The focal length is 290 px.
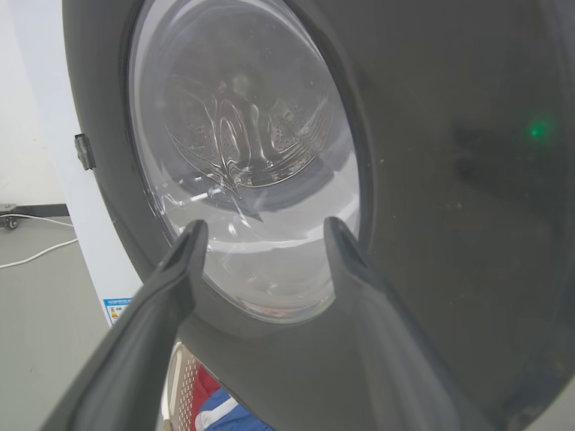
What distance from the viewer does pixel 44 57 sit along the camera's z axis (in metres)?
0.333

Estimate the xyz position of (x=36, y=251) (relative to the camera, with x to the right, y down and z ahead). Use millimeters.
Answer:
(-782, 114, 870)

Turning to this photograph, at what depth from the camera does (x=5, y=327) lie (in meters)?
0.636

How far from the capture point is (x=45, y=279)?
77.4 centimetres

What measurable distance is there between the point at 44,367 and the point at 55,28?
62.8cm

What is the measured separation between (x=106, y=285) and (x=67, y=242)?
53.7 centimetres

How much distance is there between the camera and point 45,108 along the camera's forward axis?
0.362 metres

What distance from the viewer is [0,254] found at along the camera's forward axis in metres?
0.847

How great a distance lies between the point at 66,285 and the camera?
0.758m

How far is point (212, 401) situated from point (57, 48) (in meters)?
0.531

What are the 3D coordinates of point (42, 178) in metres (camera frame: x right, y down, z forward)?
(-0.846, -0.127, 0.960)

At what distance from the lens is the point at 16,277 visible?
77.2cm

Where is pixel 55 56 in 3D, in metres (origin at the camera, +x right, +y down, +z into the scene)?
(-0.286, -0.196, 0.335)

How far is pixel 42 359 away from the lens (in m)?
0.580

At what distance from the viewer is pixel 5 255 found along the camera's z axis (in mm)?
844
